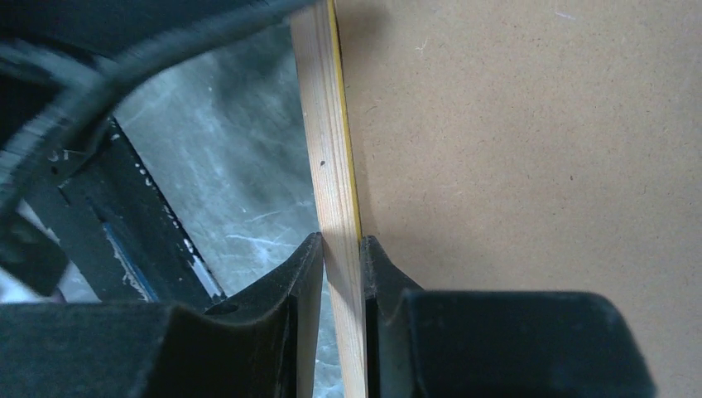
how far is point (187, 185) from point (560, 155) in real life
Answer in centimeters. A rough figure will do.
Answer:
23 cm.
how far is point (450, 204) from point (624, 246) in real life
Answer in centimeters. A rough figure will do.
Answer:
9 cm.
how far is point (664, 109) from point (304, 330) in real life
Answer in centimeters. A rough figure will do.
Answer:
18 cm.
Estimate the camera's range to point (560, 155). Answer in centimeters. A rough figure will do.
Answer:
16 cm.
